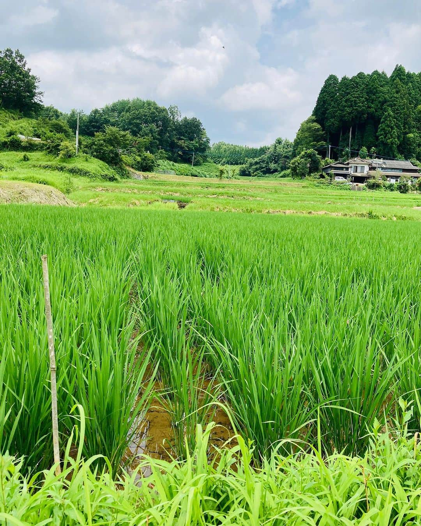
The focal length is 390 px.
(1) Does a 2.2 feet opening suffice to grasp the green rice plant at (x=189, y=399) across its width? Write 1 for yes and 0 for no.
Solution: 1
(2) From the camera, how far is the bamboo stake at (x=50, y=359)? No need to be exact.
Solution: 6 feet
